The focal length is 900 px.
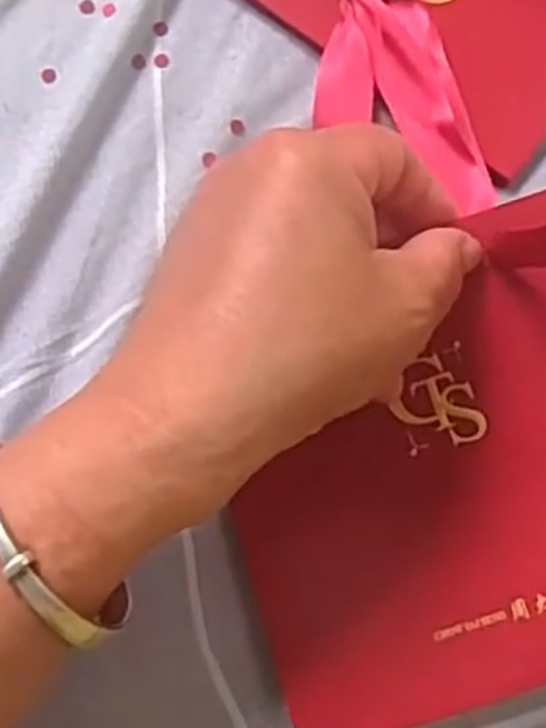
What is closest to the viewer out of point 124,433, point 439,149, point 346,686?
point 124,433

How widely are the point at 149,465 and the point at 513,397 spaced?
12.9cm

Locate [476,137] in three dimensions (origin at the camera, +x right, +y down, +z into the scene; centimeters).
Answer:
(6.8, -7.6, 30.1)

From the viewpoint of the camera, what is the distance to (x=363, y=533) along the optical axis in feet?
0.91

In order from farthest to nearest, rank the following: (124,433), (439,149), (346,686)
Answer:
1. (439,149)
2. (346,686)
3. (124,433)

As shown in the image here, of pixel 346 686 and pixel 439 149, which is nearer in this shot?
pixel 346 686

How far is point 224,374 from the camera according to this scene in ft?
0.68

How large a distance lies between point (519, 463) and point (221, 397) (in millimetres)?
115

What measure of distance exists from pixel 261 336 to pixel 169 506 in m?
0.04

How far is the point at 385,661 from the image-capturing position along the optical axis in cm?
26.4

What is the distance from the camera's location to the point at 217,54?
31.4 cm

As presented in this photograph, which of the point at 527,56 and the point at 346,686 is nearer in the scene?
the point at 346,686

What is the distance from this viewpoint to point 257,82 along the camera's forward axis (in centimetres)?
31.0

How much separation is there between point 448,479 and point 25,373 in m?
0.14

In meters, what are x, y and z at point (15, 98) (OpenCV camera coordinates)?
(-0.089, -0.092, 0.308)

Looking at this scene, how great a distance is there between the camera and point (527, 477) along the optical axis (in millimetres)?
277

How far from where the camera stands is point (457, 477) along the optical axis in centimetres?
27.9

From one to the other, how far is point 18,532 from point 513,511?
0.491 feet

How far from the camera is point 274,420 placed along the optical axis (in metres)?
0.21

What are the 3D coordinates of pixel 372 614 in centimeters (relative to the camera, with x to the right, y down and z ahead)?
(2.9, 7.4, 26.9)

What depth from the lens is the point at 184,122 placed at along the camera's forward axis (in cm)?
30.7
